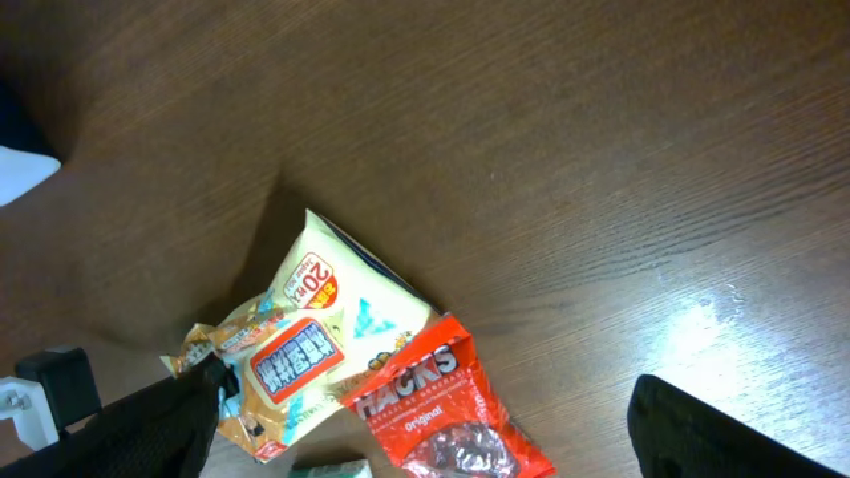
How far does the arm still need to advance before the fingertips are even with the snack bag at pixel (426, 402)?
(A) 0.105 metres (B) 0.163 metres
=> B
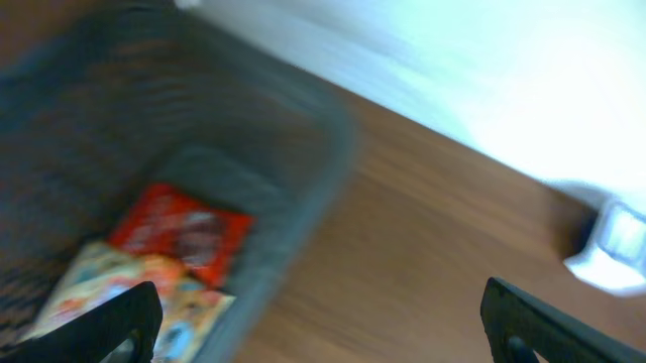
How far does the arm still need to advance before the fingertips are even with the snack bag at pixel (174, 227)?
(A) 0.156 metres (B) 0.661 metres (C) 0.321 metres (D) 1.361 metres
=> C
